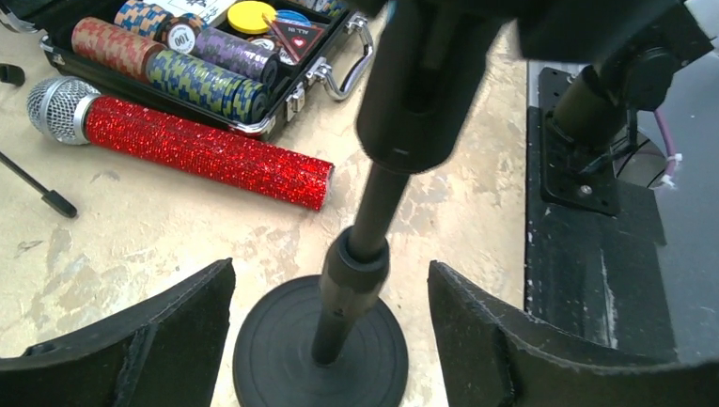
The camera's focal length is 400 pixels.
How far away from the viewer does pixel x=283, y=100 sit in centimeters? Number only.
33.1

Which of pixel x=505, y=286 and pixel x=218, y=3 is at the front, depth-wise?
pixel x=505, y=286

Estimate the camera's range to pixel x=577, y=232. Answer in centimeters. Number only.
34.8

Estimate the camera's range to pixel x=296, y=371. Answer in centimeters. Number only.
23.9

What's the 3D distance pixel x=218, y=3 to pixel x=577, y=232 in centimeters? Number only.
41.0

